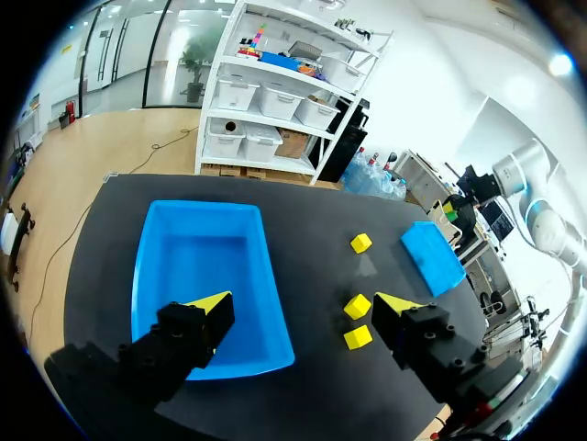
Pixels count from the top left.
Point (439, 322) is 9.1 inches above the tabletop.
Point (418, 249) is 1.4 inches above the tabletop.
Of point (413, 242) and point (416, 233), point (413, 242) is lower.
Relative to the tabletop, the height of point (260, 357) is 0.0 inches.
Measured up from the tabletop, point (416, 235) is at 2.1 inches.
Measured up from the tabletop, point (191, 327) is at 7.6 inches.
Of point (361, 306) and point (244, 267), point (244, 267) is lower.
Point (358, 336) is 1.2 inches above the tabletop.
